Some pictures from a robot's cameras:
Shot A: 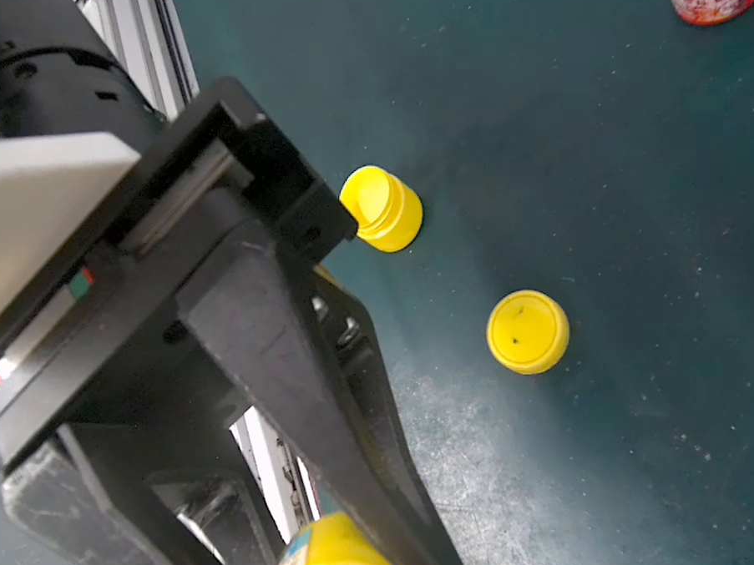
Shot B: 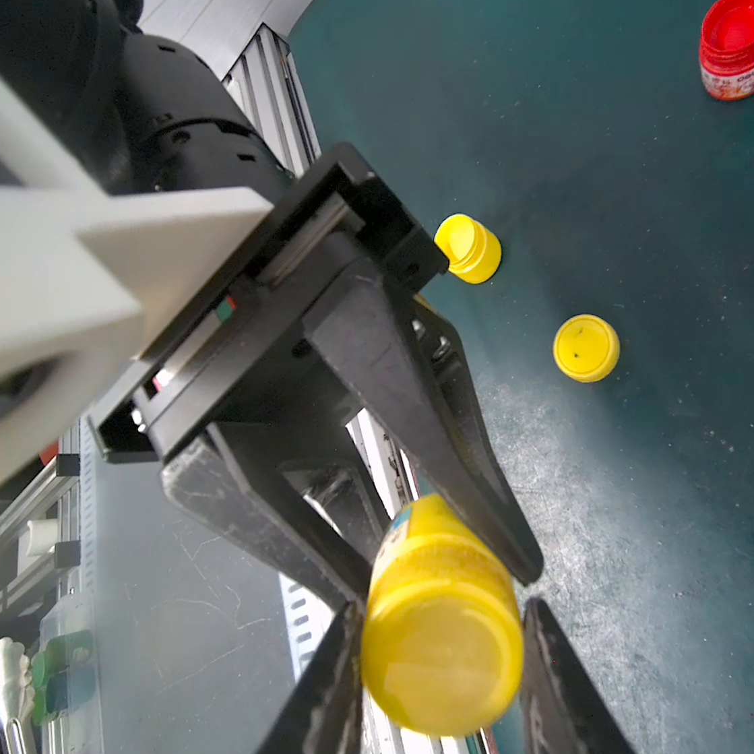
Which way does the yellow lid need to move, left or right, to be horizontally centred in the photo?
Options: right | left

left

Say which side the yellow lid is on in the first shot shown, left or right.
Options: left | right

right

